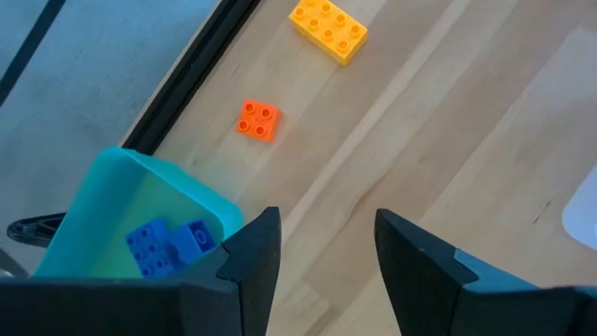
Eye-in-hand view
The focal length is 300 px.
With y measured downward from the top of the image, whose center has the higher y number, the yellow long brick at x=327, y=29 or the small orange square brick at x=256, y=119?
The small orange square brick
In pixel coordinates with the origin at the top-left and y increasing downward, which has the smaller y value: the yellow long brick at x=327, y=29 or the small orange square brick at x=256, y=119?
The yellow long brick
